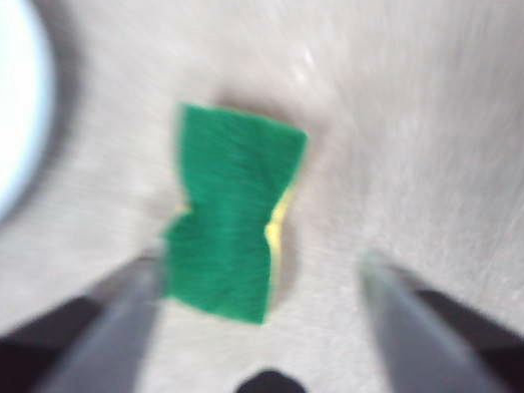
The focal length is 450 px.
The distance separating the cloth located at (230,210) from the fingertips is 8.7 centimetres.
